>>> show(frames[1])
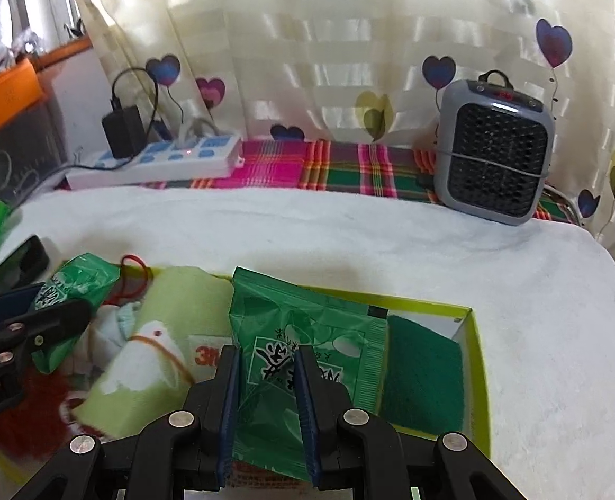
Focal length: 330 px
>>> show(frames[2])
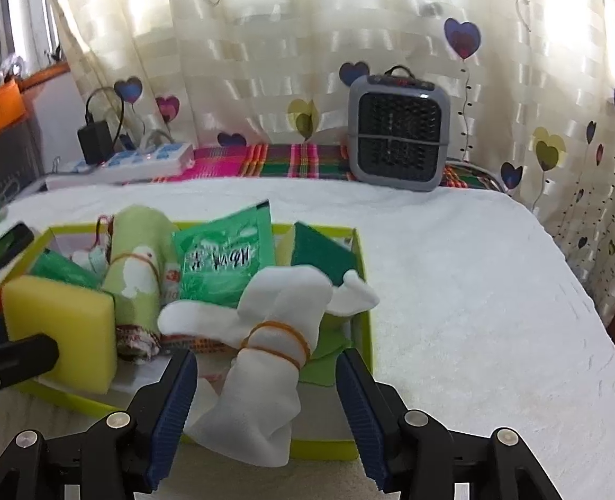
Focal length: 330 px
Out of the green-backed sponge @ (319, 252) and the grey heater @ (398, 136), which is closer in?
green-backed sponge
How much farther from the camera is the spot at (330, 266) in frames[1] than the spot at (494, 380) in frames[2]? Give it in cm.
7.0
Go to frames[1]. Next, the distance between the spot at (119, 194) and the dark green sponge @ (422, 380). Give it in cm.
35.3
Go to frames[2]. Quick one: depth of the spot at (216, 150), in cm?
49.0
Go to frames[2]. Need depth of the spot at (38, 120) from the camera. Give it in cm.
44.9
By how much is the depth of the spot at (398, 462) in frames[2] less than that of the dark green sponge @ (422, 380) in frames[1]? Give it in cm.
6.4
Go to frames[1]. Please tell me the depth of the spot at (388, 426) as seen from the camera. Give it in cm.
7.2
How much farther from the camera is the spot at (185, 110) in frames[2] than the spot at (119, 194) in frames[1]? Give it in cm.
14.5
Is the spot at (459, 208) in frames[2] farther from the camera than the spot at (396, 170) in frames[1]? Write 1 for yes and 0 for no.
0
